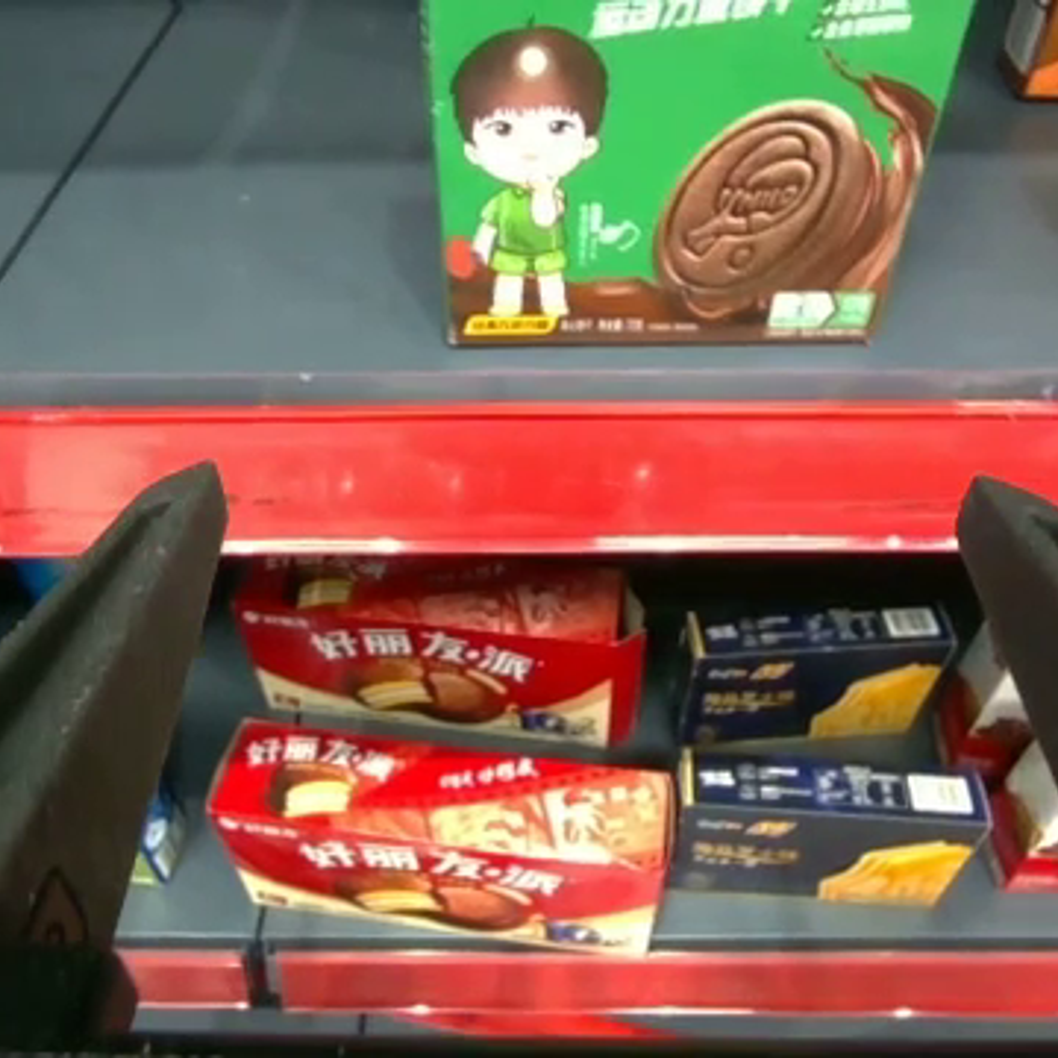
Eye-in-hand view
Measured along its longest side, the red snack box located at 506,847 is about 23.2 cm.
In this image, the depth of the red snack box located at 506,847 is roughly 47.2 cm.
